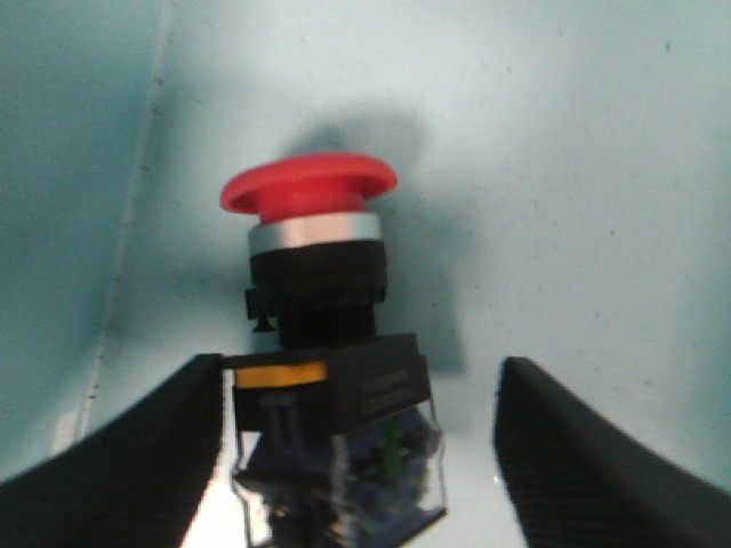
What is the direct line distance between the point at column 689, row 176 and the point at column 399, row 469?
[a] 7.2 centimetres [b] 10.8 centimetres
b
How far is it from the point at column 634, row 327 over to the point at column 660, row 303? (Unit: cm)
0.9 centimetres
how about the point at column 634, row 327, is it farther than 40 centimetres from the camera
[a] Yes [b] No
b
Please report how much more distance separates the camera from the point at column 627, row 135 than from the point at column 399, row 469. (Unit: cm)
3.3 centimetres
